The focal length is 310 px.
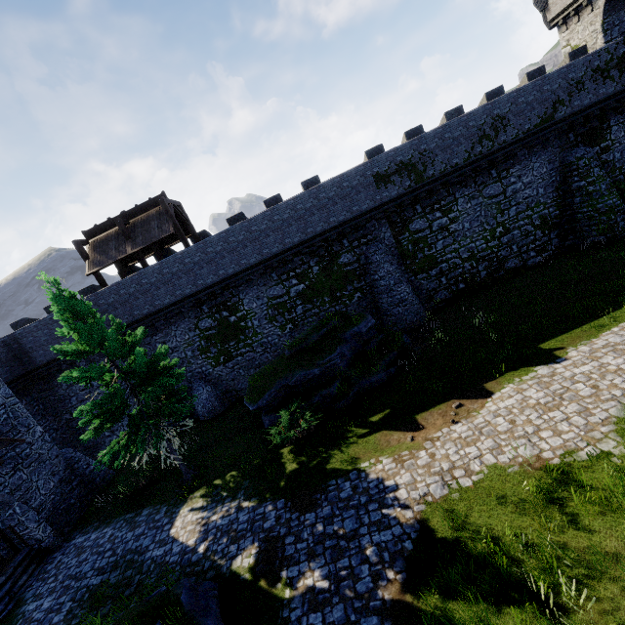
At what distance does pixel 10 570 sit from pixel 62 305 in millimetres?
12470

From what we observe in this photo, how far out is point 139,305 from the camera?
770 inches

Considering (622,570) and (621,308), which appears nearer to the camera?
(622,570)

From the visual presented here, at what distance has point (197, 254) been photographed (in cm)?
1898

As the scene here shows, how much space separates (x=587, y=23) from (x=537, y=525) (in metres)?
31.4

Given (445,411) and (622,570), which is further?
(445,411)

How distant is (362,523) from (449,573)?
2.53 meters

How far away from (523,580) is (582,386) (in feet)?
21.3

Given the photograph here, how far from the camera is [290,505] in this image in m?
10.8

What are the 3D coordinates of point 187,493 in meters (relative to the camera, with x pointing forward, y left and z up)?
(14.08, 5.61, -8.16)

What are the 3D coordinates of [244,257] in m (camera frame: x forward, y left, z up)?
(19.17, 4.16, 3.39)

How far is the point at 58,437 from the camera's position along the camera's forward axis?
2078 cm

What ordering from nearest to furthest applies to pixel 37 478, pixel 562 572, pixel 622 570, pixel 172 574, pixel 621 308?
pixel 622 570, pixel 562 572, pixel 172 574, pixel 621 308, pixel 37 478

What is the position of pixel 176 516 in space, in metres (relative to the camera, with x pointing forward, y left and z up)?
(13.02, 5.67, -8.48)

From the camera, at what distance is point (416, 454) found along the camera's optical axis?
34.6 feet

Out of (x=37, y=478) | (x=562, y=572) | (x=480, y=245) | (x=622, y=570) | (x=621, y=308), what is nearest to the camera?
(x=622, y=570)

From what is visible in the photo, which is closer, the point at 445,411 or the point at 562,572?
the point at 562,572

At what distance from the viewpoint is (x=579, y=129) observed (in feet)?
61.5

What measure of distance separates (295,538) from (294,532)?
20 cm

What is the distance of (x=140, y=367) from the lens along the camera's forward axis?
12.8 meters

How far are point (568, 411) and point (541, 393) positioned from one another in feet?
3.68

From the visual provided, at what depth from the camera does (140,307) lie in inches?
771

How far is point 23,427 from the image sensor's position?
642 inches
